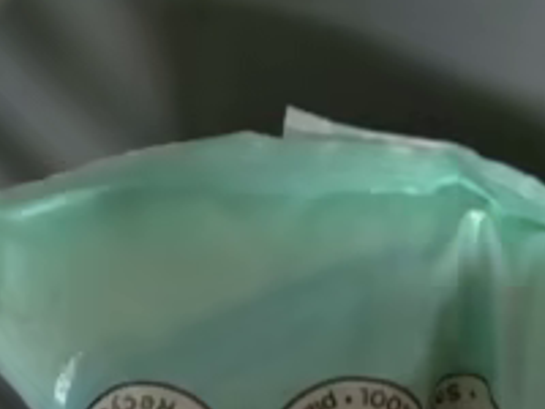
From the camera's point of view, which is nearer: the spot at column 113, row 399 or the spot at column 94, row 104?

It's the spot at column 113, row 399.

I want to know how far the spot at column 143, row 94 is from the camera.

Maybe 10.1 cm.

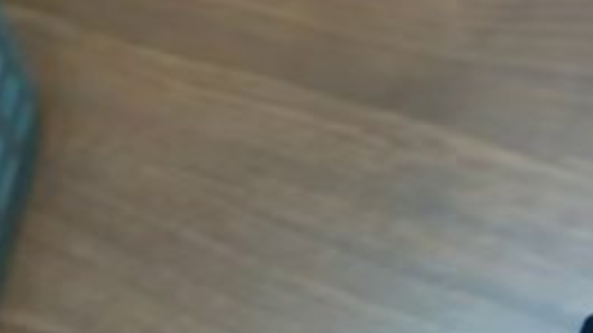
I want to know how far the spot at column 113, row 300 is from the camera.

Maybe 35.8 cm.

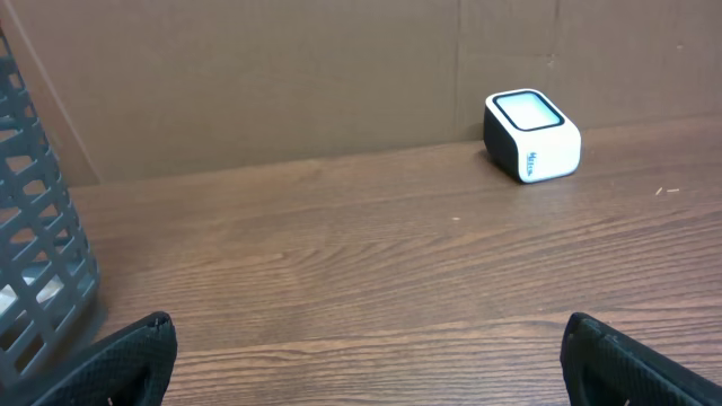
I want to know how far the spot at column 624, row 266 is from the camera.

Maybe 33.2 cm.

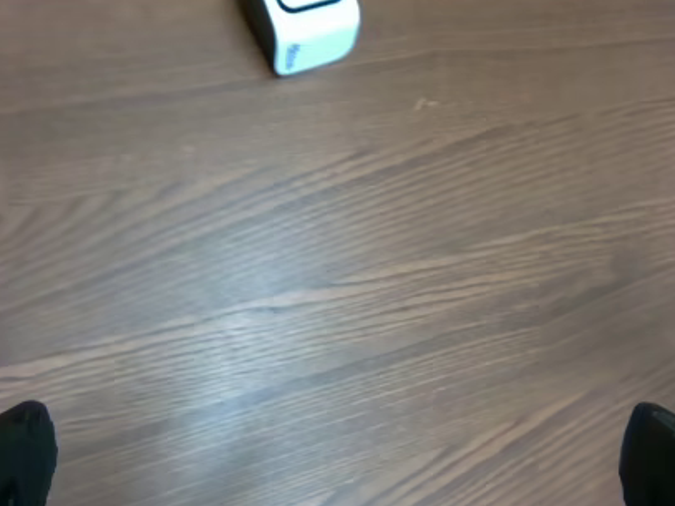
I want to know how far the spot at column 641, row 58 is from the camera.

Maybe 67.8 cm.

